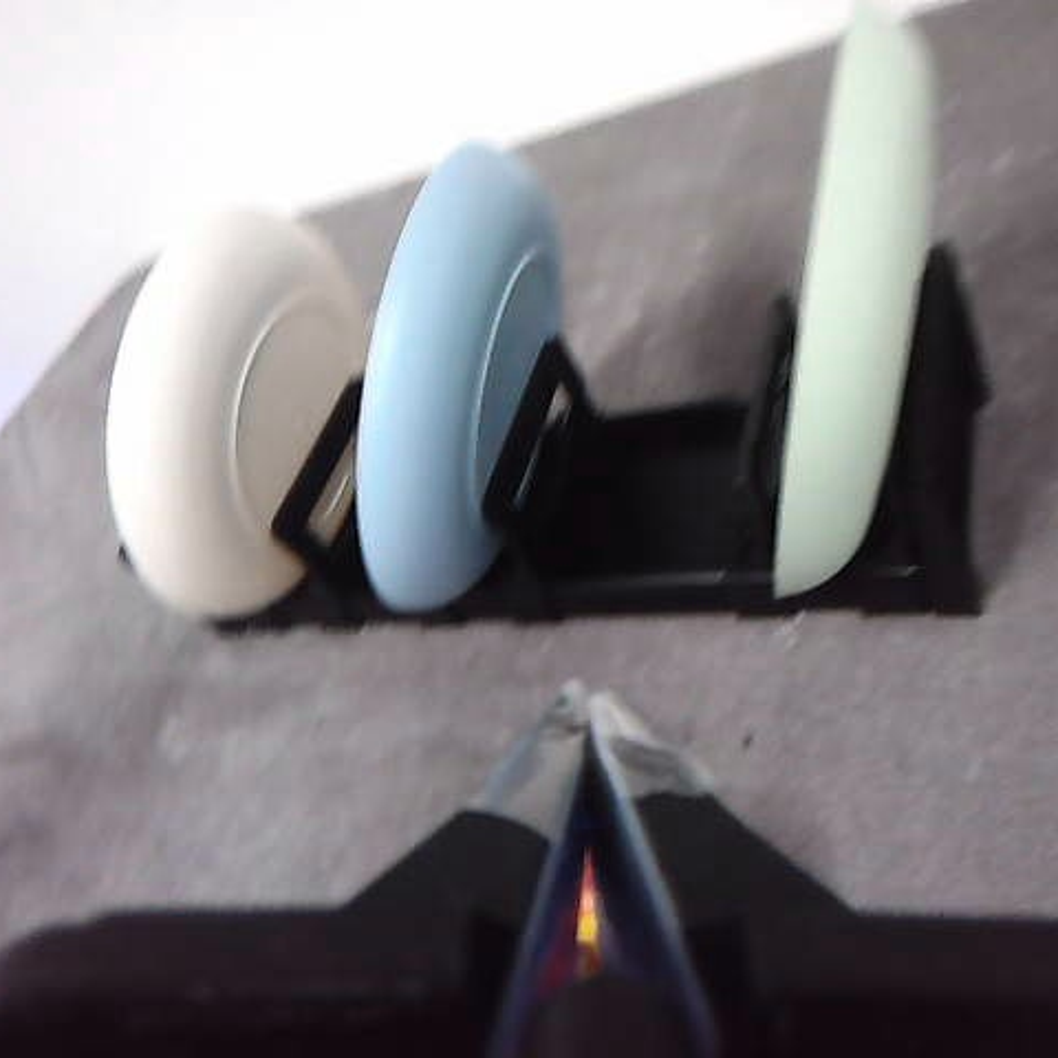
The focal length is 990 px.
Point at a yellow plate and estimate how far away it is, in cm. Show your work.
Pixel: (219, 439)
Endpoints: (170, 606), (278, 218)
Size in the image = sqrt((278 - 170)^2 + (606 - 218)^2) = 403 px
True size ≈ 18.1 cm
Distance from the camera = focal length * true size / size in the image = 990 * 18.1 / 403 = 44.5 cm
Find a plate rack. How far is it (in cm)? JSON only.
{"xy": [638, 543], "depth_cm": 45.5}
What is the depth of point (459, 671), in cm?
46.1
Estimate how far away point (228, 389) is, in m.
0.423
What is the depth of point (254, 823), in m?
0.457
